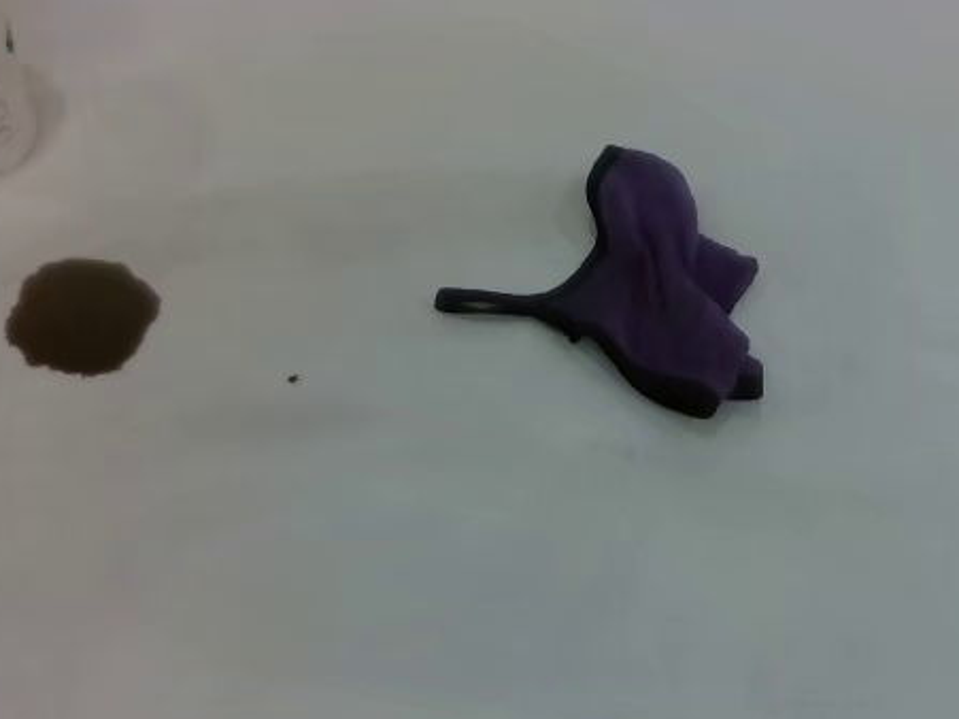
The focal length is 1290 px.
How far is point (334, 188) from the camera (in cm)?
63.5
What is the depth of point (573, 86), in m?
0.679
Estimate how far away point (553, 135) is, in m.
0.661
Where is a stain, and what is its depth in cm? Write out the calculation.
Location: (83, 313)
Edges: (17, 303), (146, 329)
Apparent span = √((146 - 17)² + (329 - 303)²) = 132 px
True span ≈ 6.1 cm
Depth = focal length × true span / apparent span = 1290 × 6.1 / 132 = 59.6 cm
